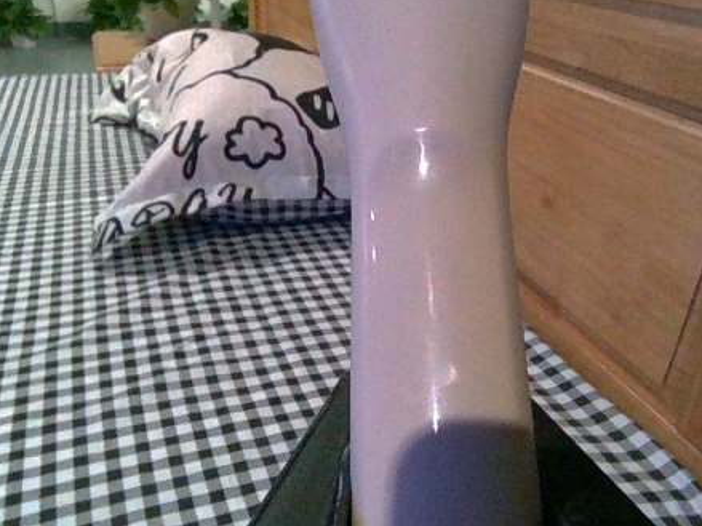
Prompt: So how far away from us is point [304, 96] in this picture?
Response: About 0.772 metres from the camera.

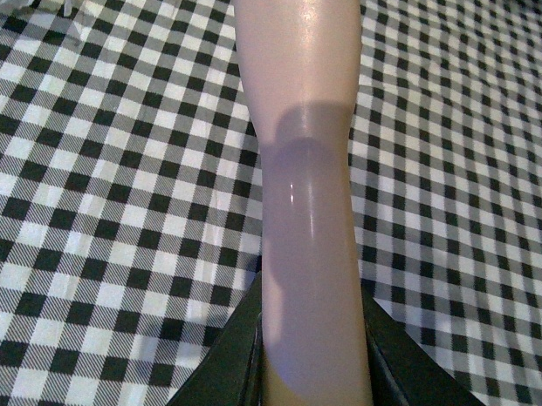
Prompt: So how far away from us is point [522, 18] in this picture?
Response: About 0.349 metres from the camera.

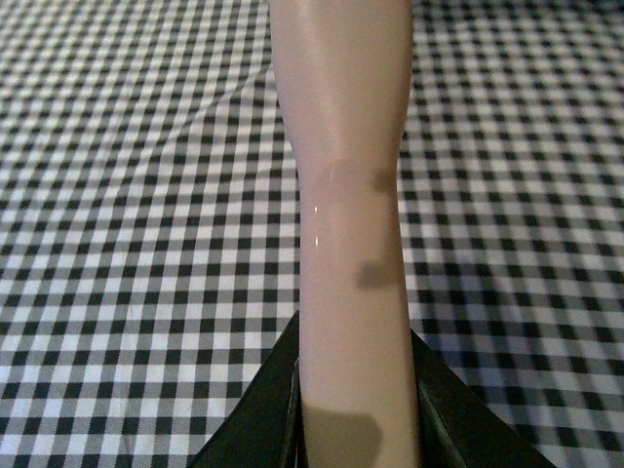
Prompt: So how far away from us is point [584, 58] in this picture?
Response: About 0.351 metres from the camera.

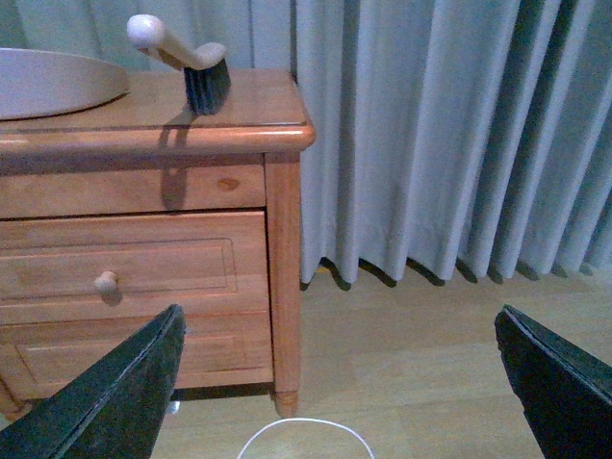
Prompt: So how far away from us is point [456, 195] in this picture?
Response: About 0.843 metres from the camera.

